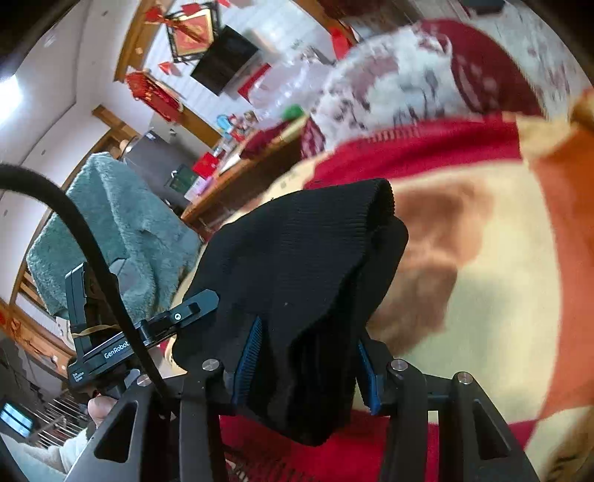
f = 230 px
[INFO] range to the spot at x=195, y=151: 266.5 centimetres.
[INFO] d(the spot at x=460, y=221, the teal fuzzy cloth at pixel x=111, y=230): 76.5 centimetres.
[INFO] depth to the pants at pixel x=308, y=252: 9.6 centimetres.
